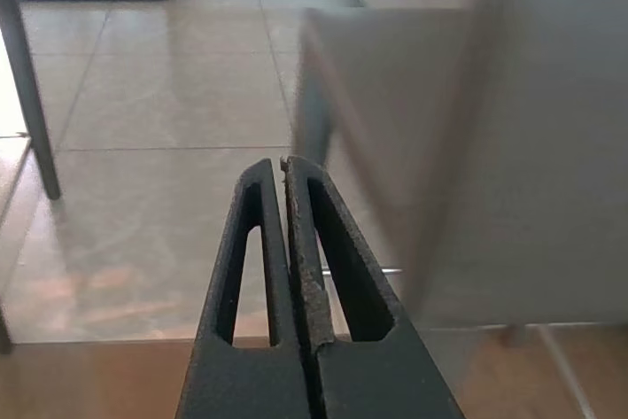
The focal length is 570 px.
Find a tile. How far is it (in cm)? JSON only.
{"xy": [159, 101], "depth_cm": 167.6}
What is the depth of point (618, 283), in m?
0.302
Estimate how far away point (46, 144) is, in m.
1.193
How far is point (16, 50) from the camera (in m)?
1.050
